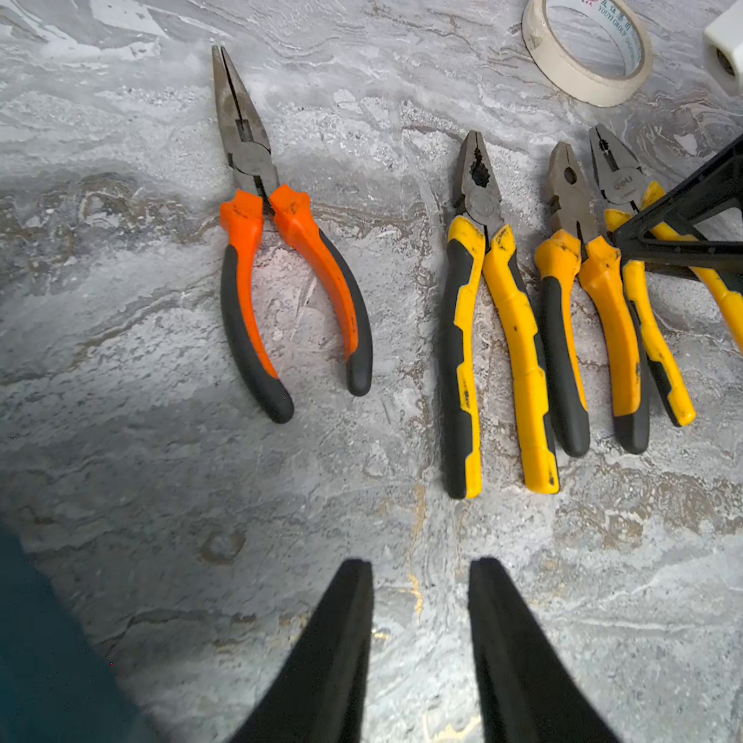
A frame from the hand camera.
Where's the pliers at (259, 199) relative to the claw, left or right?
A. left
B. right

A

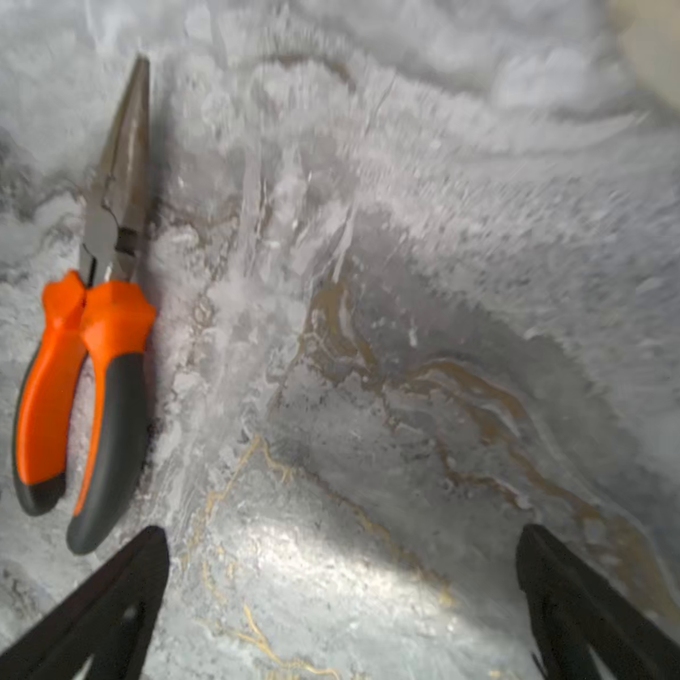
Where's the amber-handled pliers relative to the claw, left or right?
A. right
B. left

B

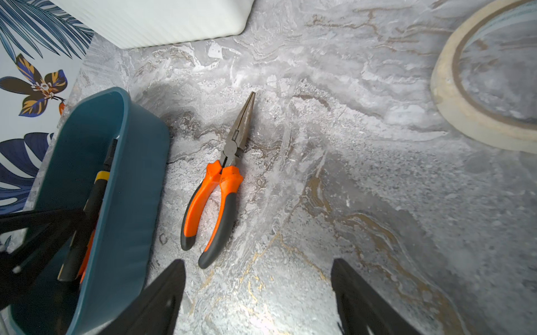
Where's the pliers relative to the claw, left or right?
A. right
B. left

B

